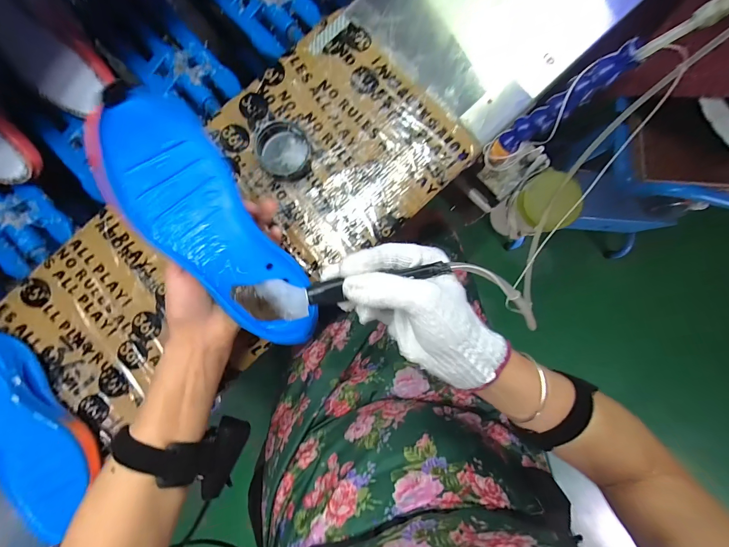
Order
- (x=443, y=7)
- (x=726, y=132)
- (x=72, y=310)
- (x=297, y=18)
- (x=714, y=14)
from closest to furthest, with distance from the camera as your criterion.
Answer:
1. (x=714, y=14)
2. (x=72, y=310)
3. (x=297, y=18)
4. (x=726, y=132)
5. (x=443, y=7)

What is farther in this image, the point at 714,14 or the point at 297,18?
the point at 297,18

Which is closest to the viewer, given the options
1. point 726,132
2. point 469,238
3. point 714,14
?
point 714,14

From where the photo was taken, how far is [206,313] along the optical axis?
0.302 metres

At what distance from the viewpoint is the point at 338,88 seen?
15.32 inches

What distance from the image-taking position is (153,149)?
0.879ft

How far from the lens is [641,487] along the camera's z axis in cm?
27.6

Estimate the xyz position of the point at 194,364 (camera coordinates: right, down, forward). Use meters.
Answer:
(-0.155, 0.084, 0.300)

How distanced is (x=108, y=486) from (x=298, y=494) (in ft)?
0.581

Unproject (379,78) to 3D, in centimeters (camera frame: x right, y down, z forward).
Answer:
(1.8, -23.3, 39.1)

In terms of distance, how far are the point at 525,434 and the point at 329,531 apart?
200 mm

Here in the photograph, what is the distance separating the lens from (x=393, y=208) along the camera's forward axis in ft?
1.260

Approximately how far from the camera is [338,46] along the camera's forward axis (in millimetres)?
390

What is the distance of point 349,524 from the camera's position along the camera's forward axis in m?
0.291

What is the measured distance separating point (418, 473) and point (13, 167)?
0.567 meters

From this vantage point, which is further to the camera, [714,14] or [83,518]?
[83,518]

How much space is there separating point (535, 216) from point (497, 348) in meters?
0.234

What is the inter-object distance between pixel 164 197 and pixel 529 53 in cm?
144.2

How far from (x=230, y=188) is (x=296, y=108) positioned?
0.522ft

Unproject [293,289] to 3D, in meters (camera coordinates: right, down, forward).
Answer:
(-0.054, 0.012, 0.249)

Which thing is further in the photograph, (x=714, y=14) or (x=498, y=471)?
(x=498, y=471)

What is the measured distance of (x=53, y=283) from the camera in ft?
1.217

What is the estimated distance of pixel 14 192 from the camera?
0.408m
